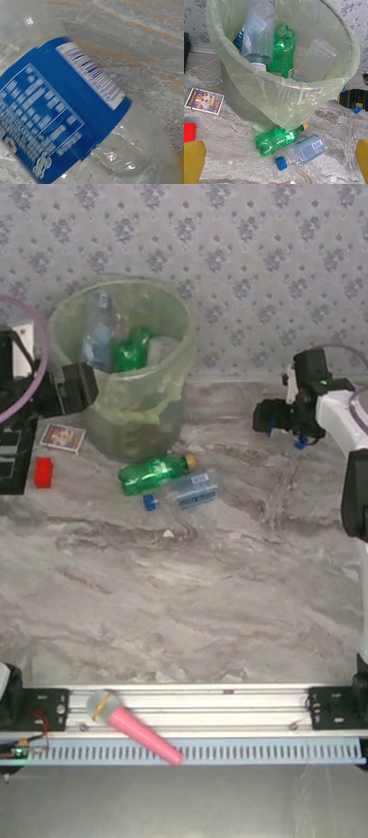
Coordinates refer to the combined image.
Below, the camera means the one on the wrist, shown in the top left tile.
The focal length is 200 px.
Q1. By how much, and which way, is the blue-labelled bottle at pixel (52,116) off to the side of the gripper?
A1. Left 0.5 inches

